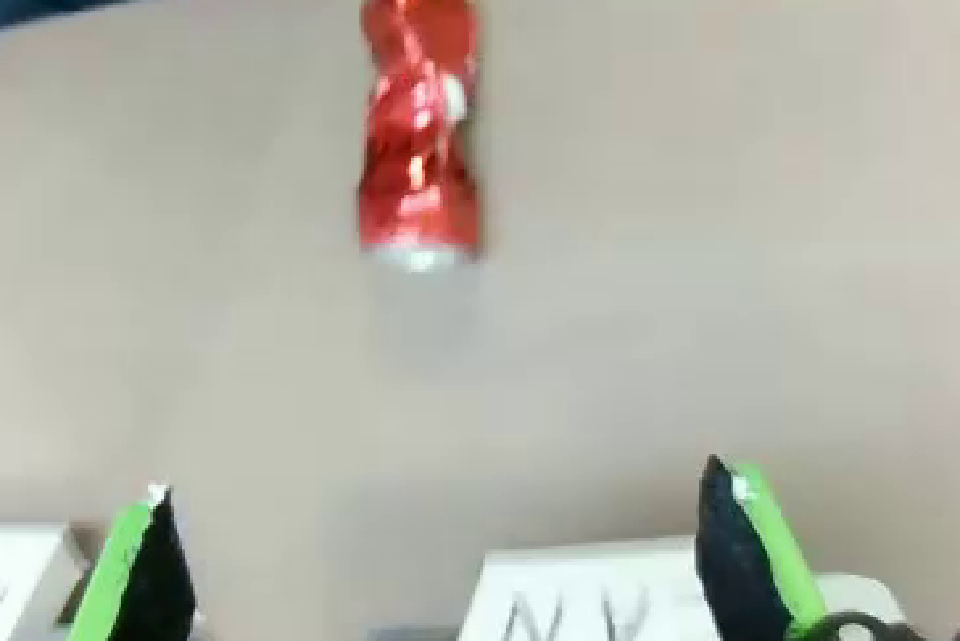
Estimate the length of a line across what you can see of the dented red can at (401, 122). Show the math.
Physical size ≈ 4.5 cm
Edges: (364, 123), (464, 121)
Size in pixels = √((464 - 364)² + (123 - 121)²) = 100 px
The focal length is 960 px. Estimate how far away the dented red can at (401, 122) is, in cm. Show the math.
Depth = focal length · physical size / size in pixels = 960 · 4.5 / 100 = 43.2 cm
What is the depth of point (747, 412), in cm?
40.6
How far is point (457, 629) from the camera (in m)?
0.429
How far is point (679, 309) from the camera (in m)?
0.421
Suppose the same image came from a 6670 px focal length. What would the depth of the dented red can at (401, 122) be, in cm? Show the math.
Depth = focal length · physical size / size in pixels = 6670 · 4.5 / 100 = 300.1 cm
